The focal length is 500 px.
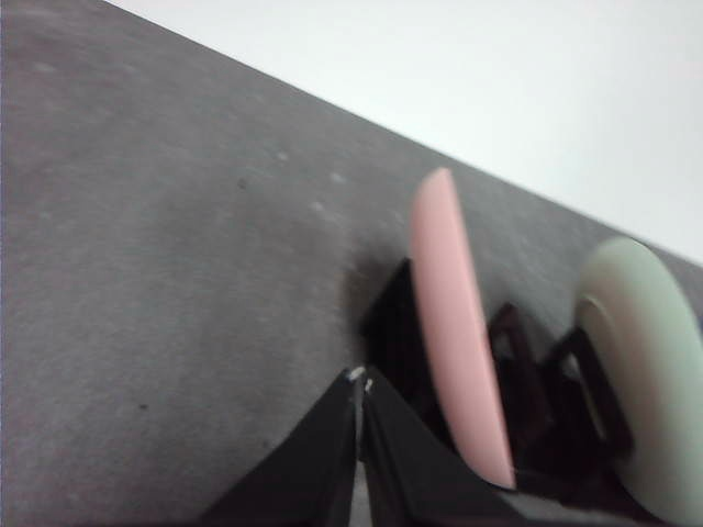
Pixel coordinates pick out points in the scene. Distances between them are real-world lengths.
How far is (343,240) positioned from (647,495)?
0.311 meters

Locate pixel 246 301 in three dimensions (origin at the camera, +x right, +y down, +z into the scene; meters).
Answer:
(-0.085, 0.028, 0.374)

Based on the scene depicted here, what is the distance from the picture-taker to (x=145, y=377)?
0.298 m

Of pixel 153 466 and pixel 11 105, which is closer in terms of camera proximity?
pixel 153 466

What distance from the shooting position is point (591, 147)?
742mm

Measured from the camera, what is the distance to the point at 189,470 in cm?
27.1

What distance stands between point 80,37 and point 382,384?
605mm

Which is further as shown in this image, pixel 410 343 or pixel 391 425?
pixel 410 343

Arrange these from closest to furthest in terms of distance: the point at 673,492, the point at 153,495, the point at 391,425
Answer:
the point at 391,425 → the point at 153,495 → the point at 673,492

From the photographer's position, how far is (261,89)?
25.69 inches

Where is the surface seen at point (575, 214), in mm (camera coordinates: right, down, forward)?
(348, -80, 811)

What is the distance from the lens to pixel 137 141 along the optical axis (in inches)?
18.09

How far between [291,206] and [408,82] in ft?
1.018

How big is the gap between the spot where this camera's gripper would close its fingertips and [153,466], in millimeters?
195

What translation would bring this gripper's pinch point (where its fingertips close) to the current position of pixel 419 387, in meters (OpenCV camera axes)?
(0.032, 0.039, 0.155)

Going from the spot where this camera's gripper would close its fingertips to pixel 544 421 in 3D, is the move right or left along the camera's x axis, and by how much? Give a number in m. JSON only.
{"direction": "right", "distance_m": 0.113}

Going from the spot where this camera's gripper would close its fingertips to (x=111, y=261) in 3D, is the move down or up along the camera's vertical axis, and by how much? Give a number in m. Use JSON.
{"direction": "up", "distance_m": 0.031}

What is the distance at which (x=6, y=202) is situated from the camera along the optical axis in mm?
346

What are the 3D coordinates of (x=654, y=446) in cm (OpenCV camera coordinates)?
(17.2, 10.7, 29.3)

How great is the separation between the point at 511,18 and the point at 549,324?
15.29 inches

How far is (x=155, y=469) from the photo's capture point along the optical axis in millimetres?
264

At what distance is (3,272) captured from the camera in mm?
307

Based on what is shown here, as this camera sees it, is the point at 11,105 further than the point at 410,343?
Yes

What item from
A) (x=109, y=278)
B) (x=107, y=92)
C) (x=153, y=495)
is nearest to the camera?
(x=153, y=495)

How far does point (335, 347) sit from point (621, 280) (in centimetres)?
20.1

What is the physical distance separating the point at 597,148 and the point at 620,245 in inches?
18.44

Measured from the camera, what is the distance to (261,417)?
12.24 inches
